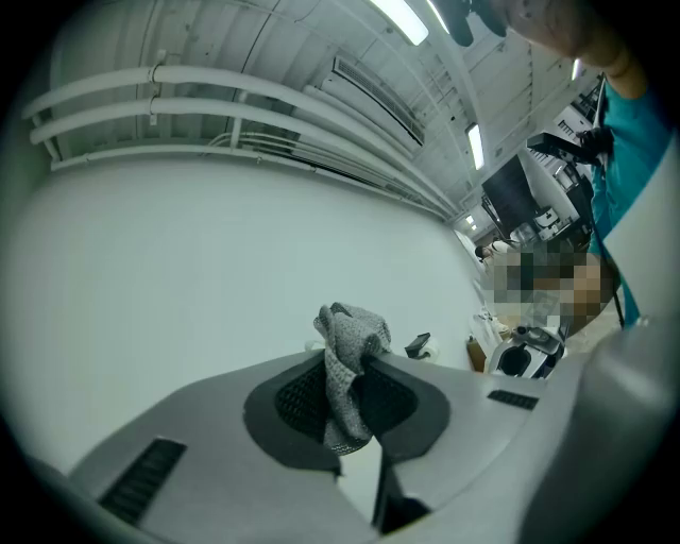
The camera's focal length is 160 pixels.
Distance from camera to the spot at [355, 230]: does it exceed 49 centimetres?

yes

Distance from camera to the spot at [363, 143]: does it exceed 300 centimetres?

no

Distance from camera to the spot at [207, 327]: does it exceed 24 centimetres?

yes

